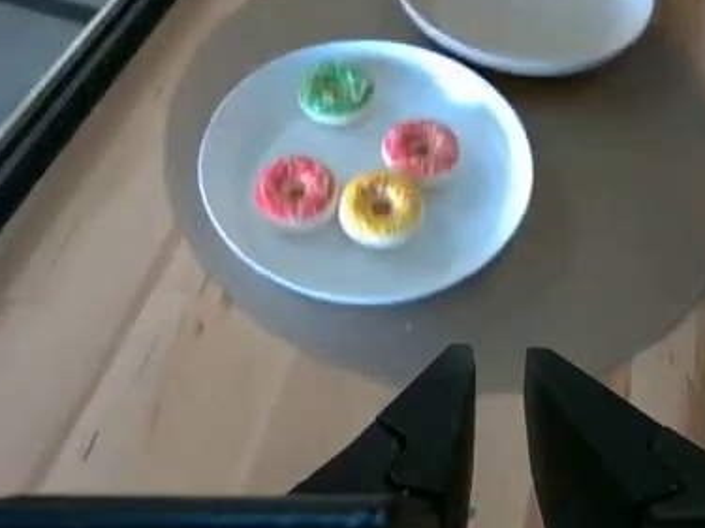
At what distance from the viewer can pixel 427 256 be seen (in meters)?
0.363

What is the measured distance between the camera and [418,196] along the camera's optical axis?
1.215ft

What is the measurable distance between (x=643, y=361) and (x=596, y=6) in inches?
11.75

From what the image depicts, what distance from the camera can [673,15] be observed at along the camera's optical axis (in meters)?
0.479

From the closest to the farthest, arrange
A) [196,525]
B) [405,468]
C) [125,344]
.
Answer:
[196,525]
[405,468]
[125,344]

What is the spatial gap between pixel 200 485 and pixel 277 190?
16.7 centimetres

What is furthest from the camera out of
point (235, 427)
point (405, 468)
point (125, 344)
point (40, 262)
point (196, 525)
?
point (40, 262)

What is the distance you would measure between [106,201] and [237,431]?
172 millimetres

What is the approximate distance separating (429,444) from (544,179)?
35.7 cm

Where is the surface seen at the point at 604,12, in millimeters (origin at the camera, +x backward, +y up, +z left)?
(-459, 201, -200)

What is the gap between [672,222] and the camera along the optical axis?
0.373m

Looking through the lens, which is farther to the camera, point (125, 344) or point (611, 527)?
point (125, 344)

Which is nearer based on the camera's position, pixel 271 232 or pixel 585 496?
pixel 585 496

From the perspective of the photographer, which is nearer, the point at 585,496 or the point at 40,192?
the point at 585,496

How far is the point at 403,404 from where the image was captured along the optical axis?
3.11 inches

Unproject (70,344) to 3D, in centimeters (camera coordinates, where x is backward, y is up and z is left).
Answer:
(-35.4, -4.4, 14.8)

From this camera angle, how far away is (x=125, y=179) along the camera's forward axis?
0.410 m

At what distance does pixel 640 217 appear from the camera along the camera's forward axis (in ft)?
1.234

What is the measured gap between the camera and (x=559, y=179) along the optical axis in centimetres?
39.5

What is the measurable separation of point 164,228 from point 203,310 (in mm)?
63

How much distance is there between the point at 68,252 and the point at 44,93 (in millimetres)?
115

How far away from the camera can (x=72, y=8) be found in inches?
73.31

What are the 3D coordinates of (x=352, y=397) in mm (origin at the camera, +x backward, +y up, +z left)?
(-329, -72, -1)
